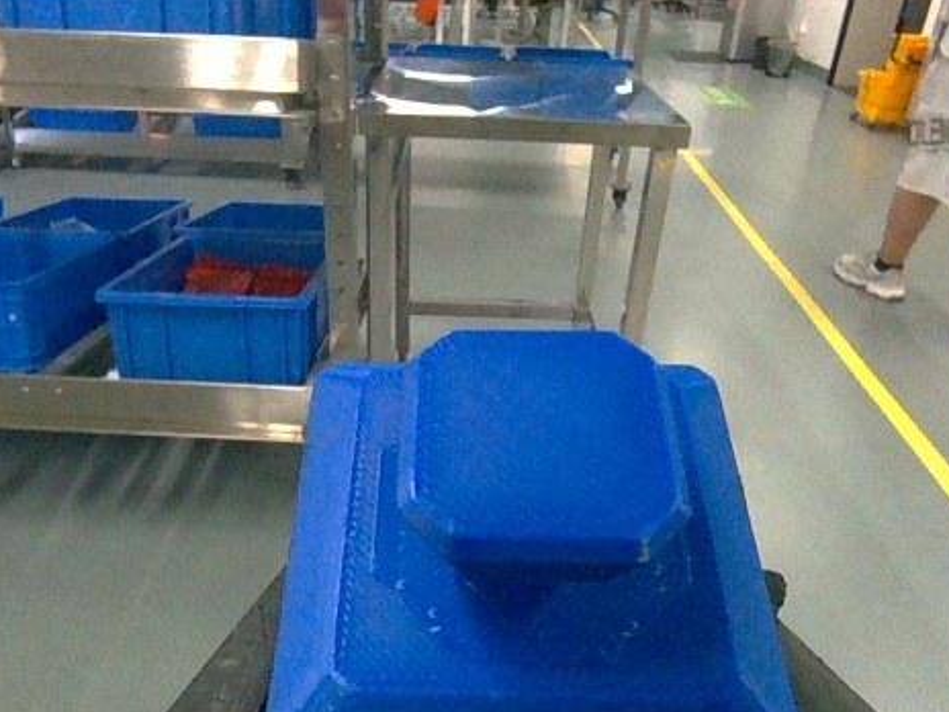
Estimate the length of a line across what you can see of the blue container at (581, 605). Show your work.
Real span: about 4.1 cm
Opposite edges: (285, 605), (770, 605)
Span in the image = 770 - 285 = 485 px
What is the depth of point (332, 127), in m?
1.29
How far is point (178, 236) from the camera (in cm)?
179.3
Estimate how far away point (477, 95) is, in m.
1.50
